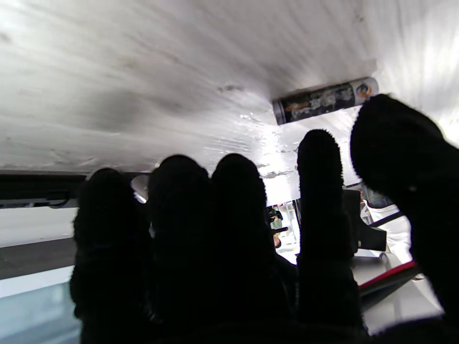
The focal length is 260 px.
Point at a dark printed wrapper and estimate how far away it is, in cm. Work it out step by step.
Location: (325, 100)
Edge pixels: (273, 112), (378, 85)
Size in the image = √((378 − 273)² + (112 − 85)²) = 108 px
Actual size ≈ 4.3 cm
Distance = focal length × actual size / size in the image = 260 × 4.3 / 108 = 10.4 cm
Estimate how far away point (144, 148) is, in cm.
12.6
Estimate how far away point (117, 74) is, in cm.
7.0
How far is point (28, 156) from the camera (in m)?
0.106
